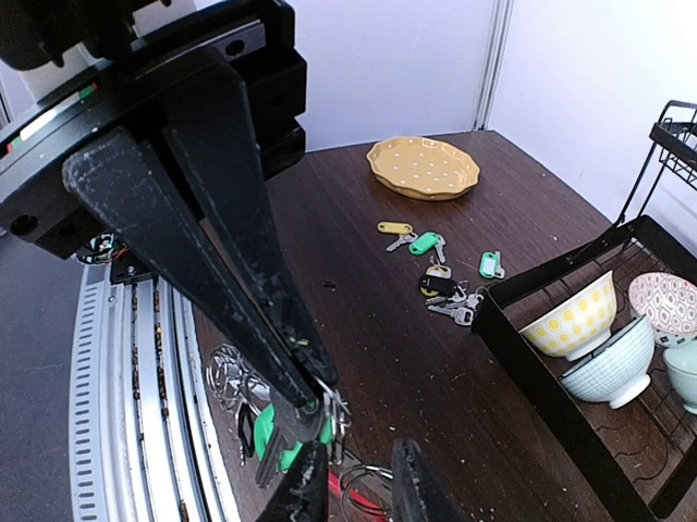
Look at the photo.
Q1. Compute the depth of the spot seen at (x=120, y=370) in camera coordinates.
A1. 32.7 centimetres

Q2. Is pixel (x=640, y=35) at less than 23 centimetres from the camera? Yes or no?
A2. no

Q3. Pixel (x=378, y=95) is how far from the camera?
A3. 71.6 centimetres

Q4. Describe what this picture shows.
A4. A robot gripper reaches over a dark wooden table with bunches of tagged keys, a yellow dotted dish, and a black rack holding patterned bowls.

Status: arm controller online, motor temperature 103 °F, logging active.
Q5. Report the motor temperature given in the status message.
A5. The motor temperature is 103 °F.

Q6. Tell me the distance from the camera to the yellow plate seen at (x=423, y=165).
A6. 63.0 centimetres

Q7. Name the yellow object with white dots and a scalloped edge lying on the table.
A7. It is a dish with a wavy rim, like a pie dish or plate.

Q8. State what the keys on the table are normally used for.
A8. Keys are normally used for locking and unlocking things such as doors.

